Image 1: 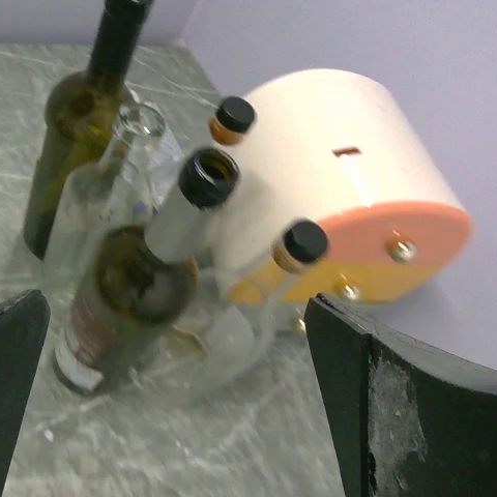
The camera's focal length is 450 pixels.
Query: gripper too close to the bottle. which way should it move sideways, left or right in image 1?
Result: Right.
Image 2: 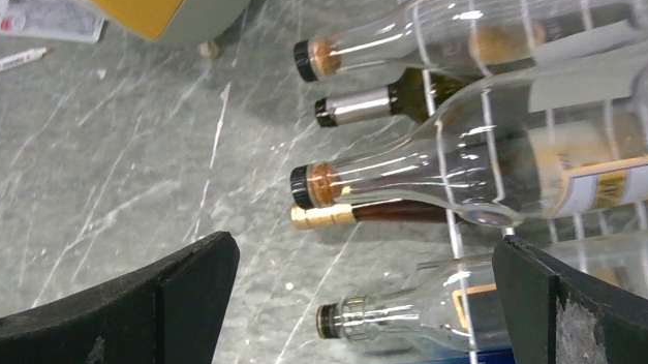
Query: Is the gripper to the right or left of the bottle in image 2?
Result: Left.
